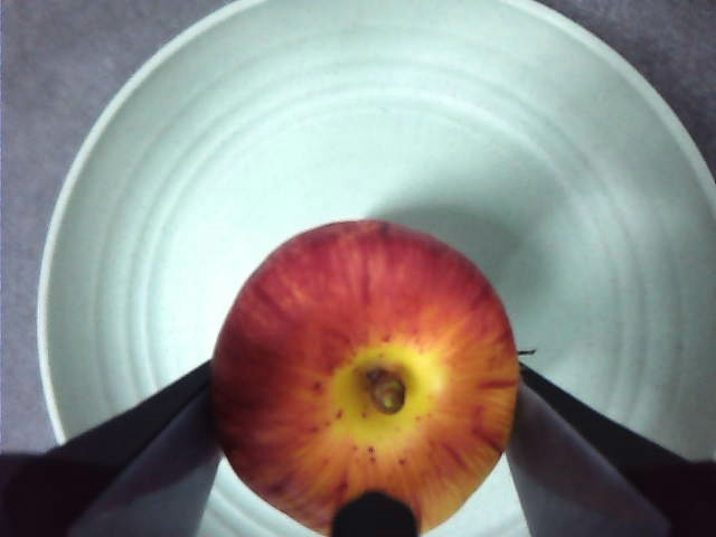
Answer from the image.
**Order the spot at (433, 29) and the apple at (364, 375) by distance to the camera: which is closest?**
the apple at (364, 375)

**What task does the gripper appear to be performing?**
The gripper appears to be picking up an apple from a plate or placing it onto one.

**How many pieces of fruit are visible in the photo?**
There is one piece of fruit visible.

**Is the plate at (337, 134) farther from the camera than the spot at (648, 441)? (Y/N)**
Y

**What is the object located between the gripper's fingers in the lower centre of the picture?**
It is a red and yellow apple.

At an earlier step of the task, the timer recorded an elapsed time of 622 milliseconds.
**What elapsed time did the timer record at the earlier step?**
The timer recorded an elapsed time of 622 milliseconds.

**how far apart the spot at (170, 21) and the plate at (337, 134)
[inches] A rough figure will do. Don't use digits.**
three inches

